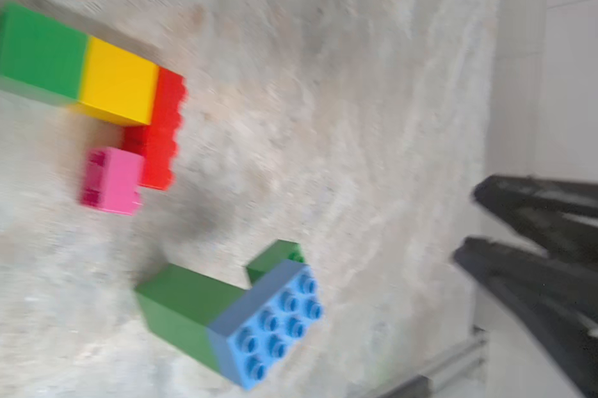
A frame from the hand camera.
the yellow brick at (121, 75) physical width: 3.8 centimetres
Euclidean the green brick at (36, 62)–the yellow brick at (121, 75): 4.1 centimetres
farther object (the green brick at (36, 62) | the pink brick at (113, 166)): The pink brick
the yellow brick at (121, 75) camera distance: 22.3 centimetres
